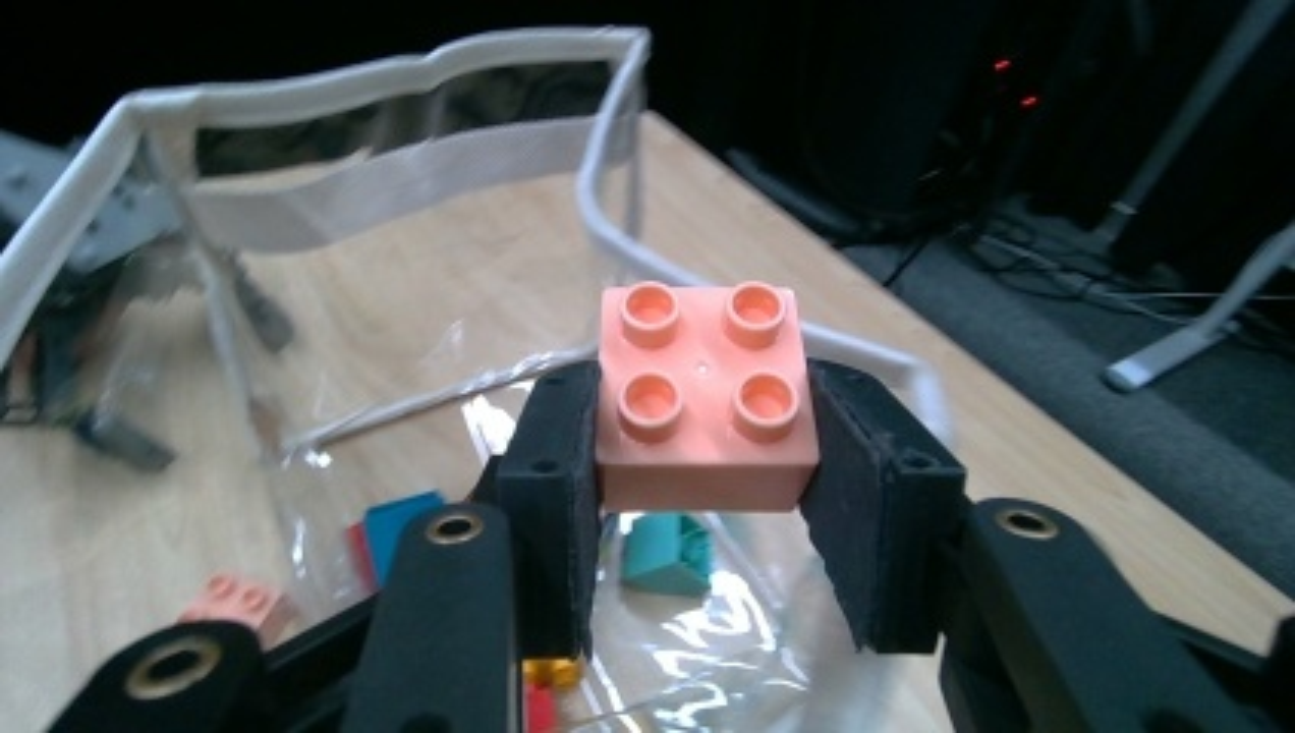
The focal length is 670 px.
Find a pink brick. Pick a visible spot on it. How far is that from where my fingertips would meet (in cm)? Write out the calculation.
Where the fingertips would meet: at (699, 405), depth ≈ 11.2 cm
Pink brick: at (236, 600), depth ≈ 26.9 cm
Forward = object depth − fingertip depth = 26.9 − 11.2 = 15.7 cm
Right of the fingertips ≈ -17.6 cm
Down from the fingertips ≈ 8.9 cm
Straight-line distance = √(forward² + right² + down²) = √(15.7² + (-17.6)² + 8.9²) = 25.2 cm
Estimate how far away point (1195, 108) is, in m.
1.64
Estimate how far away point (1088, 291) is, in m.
1.69
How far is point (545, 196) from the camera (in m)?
0.55
